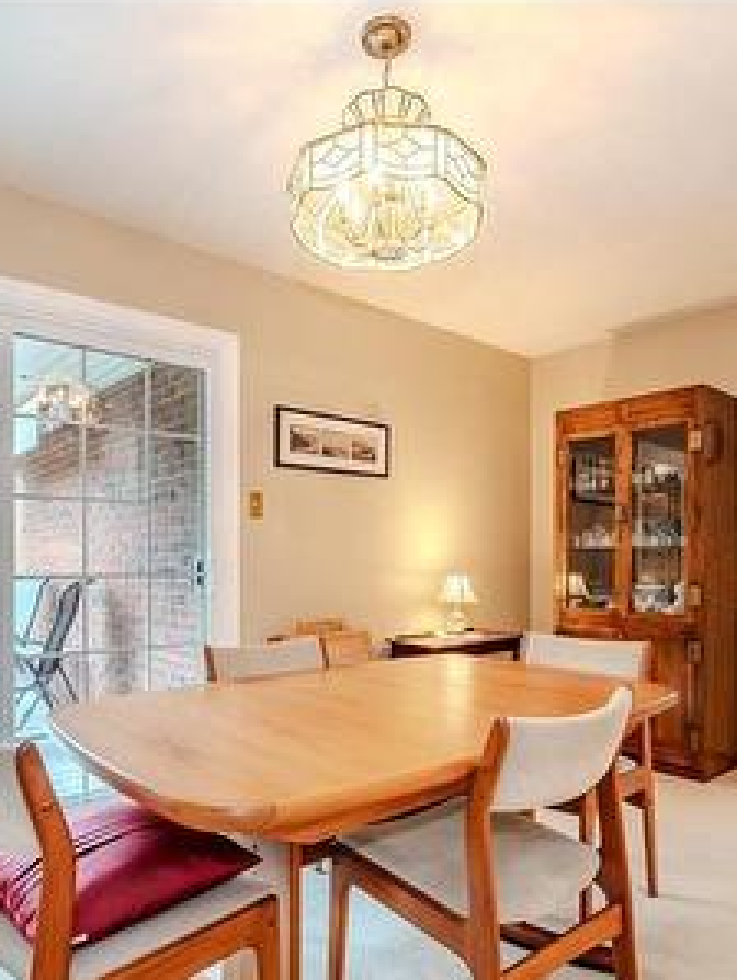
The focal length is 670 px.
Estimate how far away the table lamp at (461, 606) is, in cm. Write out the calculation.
Endpoints: (455, 570), (464, 633)
True size: about 34.7 cm
Size in the image = sqrt((464 - 455)^2 + (633 - 570)^2) = 64 px
Distance from the camera = focal length * true size / size in the image = 670 * 34.7 / 64 = 363.3 cm
